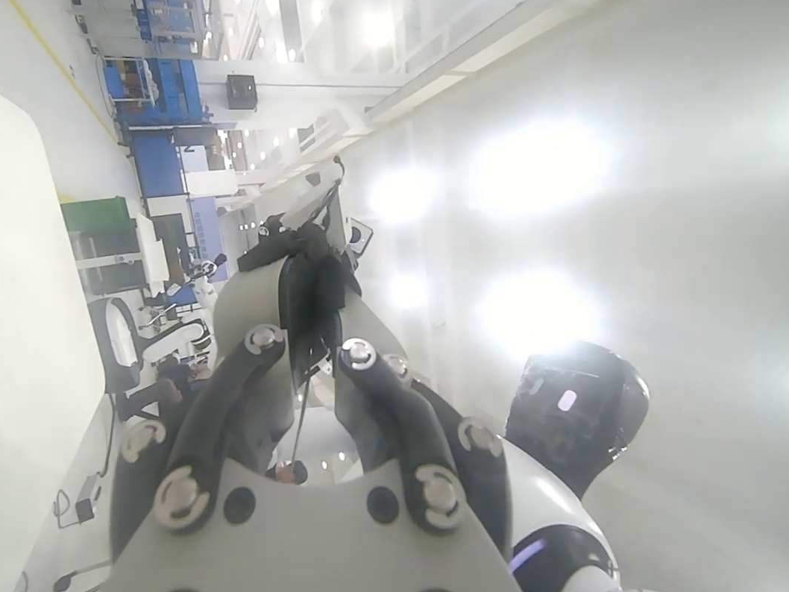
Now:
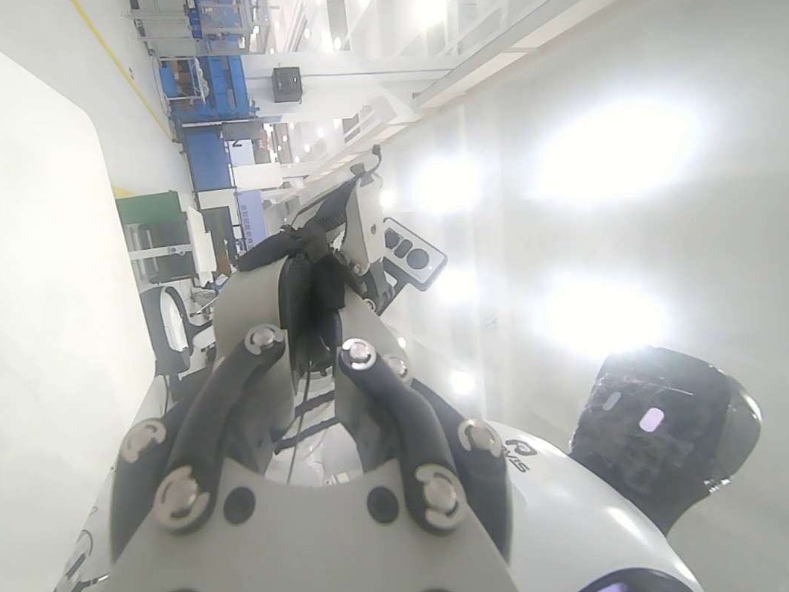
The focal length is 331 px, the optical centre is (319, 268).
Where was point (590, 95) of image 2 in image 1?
[520, 117]
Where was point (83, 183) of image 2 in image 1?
[29, 189]
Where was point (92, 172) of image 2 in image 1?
[38, 178]
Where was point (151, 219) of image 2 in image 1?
[97, 226]
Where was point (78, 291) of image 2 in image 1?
[25, 302]
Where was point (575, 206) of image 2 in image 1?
[510, 216]
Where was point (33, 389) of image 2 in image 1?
out of view
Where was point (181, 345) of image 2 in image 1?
[130, 360]
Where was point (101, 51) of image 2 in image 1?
[38, 46]
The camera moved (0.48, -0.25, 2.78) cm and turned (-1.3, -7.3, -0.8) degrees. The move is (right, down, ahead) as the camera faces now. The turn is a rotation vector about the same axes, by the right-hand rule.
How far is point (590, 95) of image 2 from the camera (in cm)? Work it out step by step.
Match in image 1: (520, 117)
Lens distortion: small
Without the rotation = (520, 117) rotated by (1.3, 7.3, 0.8) degrees = (588, 96)
Parallax in x = 588 - 590 = -2 px, too small to triangulate
Estimated depth ~ 417.1 cm
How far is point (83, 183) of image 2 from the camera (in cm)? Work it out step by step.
Match in image 1: (29, 189)
Lens distortion: small
Without the rotation = (29, 189) rotated by (1.3, 7.3, 0.8) degrees = (96, 185)
Parallax in x = 96 - 83 = 13 px
Pixels from centre = 96 - 319 = -223 px
Depth = (focal length * move right - pixels from centre * move ahead) / parallax = (331 * 0.48 - (-223) * 2.78) / 13 = (158.88 - (-619.94)) / 13 = 778.82 / 13 = 59.9 cm
